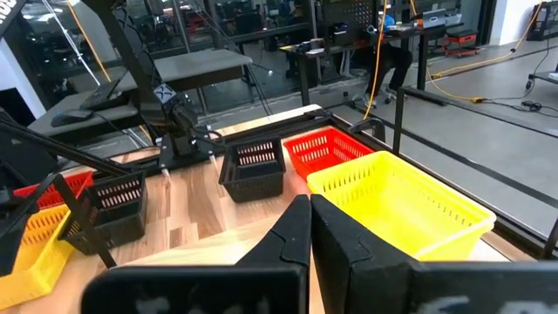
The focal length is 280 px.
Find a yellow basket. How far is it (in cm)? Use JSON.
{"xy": [410, 208], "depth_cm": 34.0}
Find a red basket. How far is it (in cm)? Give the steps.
Position in the image: (323, 149)
Opposite edges: (291, 161), (351, 138)
Size in the image = √((351 − 291)² + (161 − 138)²) = 64 px
True size ≈ 12.5 cm
Distance = focal length × true size / size in the image = 280 × 12.5 / 64 = 54.7 cm
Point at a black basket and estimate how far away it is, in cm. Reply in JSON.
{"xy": [250, 156], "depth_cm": 61.2}
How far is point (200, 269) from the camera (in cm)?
3.5
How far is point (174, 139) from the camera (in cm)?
63.8
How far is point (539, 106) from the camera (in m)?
2.640
